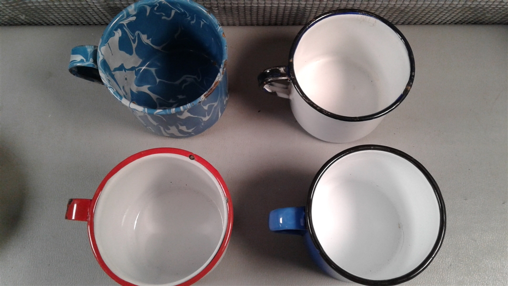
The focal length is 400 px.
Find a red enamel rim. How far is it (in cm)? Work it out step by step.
Pixel: (145, 154)
Edges: (89, 218), (232, 206)
Apparent span = √((232 − 89)² + (218 − 206)²) = 144 px
Physical span ≈ 8.4 cm
Distance = focal length × physical span ÷ apparent span = 400 × 8.4 ÷ 144 = 23.3 cm
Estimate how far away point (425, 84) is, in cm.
31.7
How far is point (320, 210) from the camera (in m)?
0.281
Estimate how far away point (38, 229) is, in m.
0.288
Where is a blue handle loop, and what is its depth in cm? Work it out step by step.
Pixel: (85, 63)
Edges: (77, 46), (94, 82)
Apparent span = √((94 − 77)² + (82 − 46)²) = 40 px
Physical span ≈ 2.5 cm
Distance = focal length × physical span ÷ apparent span = 400 × 2.5 ÷ 40 = 25.0 cm
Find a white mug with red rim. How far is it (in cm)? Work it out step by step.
Pixel: (158, 218)
Edges: (67, 218), (231, 204)
Apparent span = √((231 − 67)² + (218 − 204)²) = 165 px
Physical span ≈ 11.1 cm
Distance = focal length × physical span ÷ apparent span = 400 × 11.1 ÷ 165 = 26.9 cm
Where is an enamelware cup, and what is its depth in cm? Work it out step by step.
Pixel: (369, 217)
Edges: (269, 218), (445, 215)
Apparent span = √((445 − 269)² + (218 − 215)²) = 176 px
Physical span ≈ 11.8 cm
Distance = focal length × physical span ÷ apparent span = 400 × 11.8 ÷ 176 = 26.8 cm
